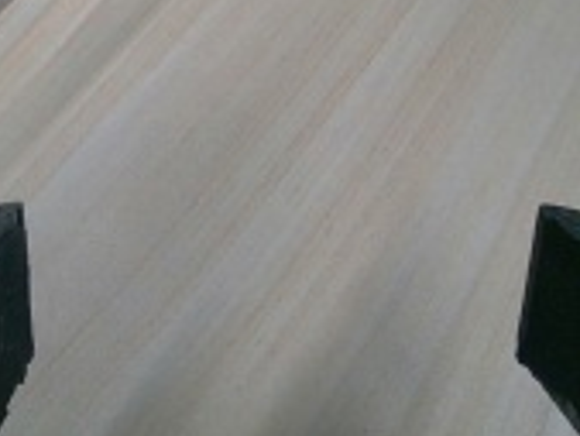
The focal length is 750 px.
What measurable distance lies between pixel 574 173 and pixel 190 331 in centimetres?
8.9

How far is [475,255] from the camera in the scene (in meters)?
0.154

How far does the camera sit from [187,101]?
0.163 metres

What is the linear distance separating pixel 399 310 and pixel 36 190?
7.7cm

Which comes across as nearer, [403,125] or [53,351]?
[53,351]

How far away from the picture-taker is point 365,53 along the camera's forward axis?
175mm

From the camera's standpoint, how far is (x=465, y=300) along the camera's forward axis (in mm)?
150

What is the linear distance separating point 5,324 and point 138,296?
0.183ft

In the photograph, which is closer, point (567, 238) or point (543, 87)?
point (567, 238)

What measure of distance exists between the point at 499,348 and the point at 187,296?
0.197 feet

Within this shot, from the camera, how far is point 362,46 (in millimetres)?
176

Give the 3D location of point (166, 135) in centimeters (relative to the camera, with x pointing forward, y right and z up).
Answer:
(15.8, -2.7, 1.8)

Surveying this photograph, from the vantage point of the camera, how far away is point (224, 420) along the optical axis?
0.133 meters

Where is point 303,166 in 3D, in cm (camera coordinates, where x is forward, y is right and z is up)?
(15.9, 0.2, 1.1)

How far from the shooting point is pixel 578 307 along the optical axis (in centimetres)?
8.5

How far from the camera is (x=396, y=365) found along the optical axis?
142mm

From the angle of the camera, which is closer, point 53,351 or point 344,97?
point 53,351

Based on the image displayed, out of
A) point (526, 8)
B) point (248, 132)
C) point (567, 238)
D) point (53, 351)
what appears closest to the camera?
point (567, 238)

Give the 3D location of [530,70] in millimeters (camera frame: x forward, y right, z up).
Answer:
(178, 55, 34)

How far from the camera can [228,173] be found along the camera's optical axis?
0.511 feet

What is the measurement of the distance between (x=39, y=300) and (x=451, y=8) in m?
0.118

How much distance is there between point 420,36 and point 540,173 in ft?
0.140

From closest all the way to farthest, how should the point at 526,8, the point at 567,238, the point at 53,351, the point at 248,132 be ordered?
the point at 567,238, the point at 53,351, the point at 248,132, the point at 526,8
